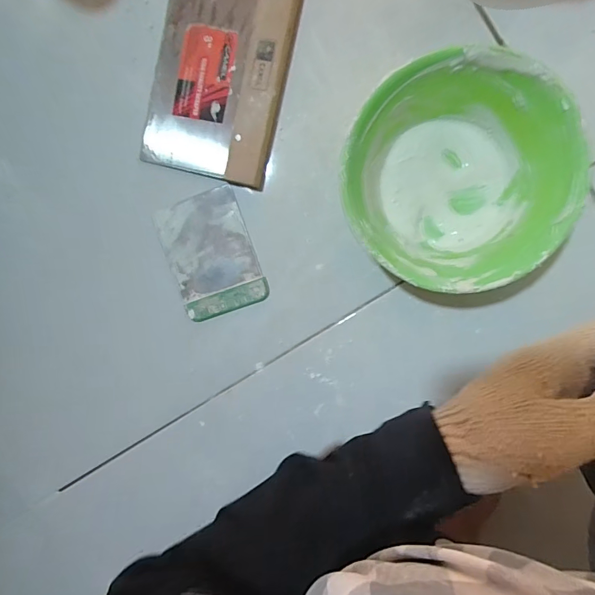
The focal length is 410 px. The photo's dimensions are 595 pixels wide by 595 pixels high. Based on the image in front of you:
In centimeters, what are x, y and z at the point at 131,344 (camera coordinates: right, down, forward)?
(-22.1, 6.3, 55.0)

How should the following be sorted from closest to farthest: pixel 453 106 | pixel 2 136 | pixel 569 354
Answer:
1. pixel 569 354
2. pixel 453 106
3. pixel 2 136

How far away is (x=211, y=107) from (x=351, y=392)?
0.286m

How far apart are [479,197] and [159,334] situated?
1.481 feet

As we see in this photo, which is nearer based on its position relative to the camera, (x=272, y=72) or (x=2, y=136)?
(x=272, y=72)

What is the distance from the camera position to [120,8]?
369 millimetres

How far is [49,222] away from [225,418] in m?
0.274

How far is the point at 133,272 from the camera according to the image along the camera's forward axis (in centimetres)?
55.4

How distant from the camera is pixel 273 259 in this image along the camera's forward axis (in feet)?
1.253

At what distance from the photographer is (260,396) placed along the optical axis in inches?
15.62

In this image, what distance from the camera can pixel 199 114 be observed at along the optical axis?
36.8 cm

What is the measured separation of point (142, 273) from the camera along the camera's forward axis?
56.7cm

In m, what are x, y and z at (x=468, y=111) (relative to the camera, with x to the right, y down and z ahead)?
(0.140, -0.152, 0.338)

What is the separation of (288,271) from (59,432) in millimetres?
300

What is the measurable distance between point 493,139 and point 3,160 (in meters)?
0.441

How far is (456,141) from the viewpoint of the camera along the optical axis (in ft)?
1.134

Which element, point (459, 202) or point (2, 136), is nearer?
point (459, 202)

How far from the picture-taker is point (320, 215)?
1.248ft

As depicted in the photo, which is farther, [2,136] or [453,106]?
[2,136]

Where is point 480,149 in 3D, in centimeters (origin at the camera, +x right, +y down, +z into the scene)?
(15.1, -12.3, 34.1)

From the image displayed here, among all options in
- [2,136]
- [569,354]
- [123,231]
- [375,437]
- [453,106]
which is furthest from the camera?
[123,231]

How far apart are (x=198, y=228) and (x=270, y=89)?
0.442 ft

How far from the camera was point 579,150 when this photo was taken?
0.288 metres
